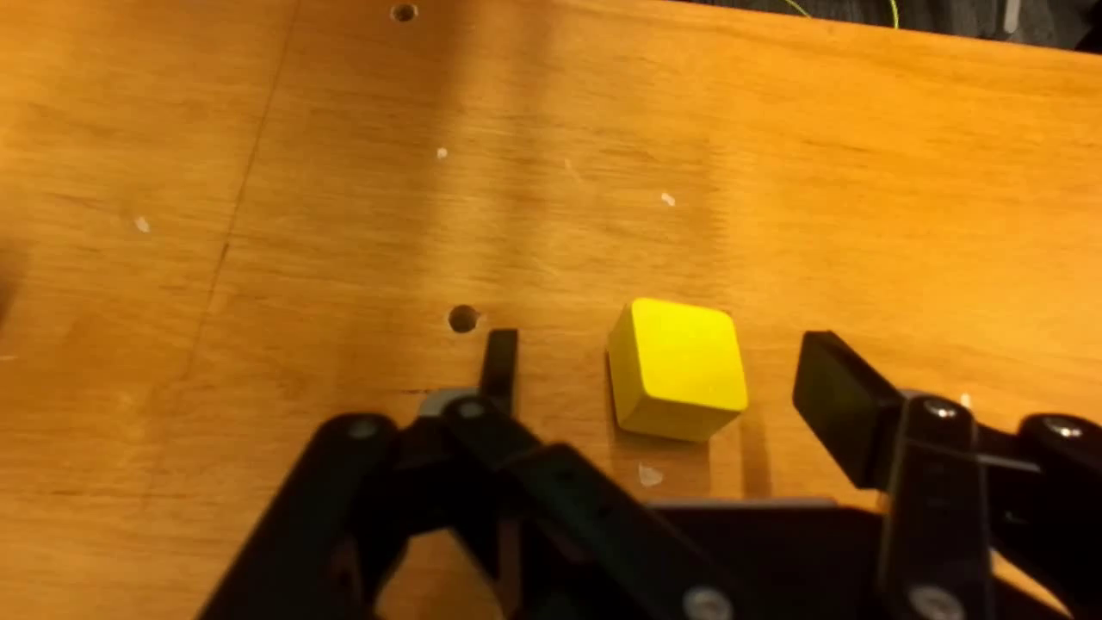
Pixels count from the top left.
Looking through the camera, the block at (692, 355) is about 19.6 centimetres away.
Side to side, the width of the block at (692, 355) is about 4.4 centimetres.
